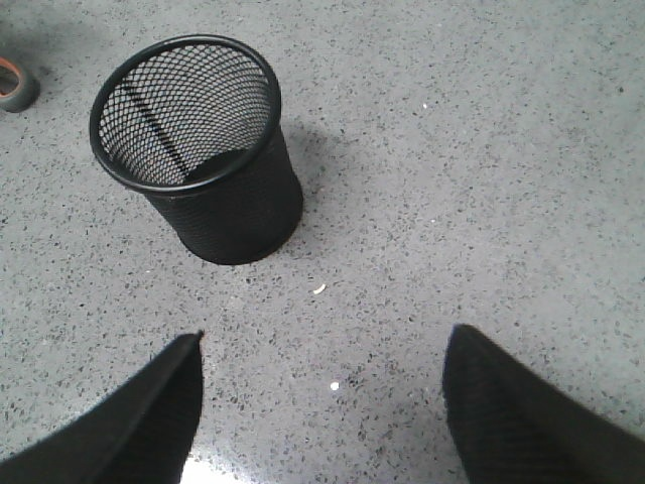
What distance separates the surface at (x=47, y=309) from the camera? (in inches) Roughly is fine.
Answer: 11 in
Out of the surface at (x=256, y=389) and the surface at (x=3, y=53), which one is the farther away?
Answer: The surface at (x=3, y=53)
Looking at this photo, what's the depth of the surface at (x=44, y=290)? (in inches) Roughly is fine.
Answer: 12 in
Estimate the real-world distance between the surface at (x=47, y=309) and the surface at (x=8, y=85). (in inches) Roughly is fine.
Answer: 7 in
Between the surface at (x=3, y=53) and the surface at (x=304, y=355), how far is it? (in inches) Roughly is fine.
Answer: 13 in
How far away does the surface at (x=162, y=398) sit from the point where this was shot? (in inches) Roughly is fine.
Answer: 3 in
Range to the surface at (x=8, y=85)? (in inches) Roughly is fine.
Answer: 15 in
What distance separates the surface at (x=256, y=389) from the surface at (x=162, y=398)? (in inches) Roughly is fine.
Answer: 7 in
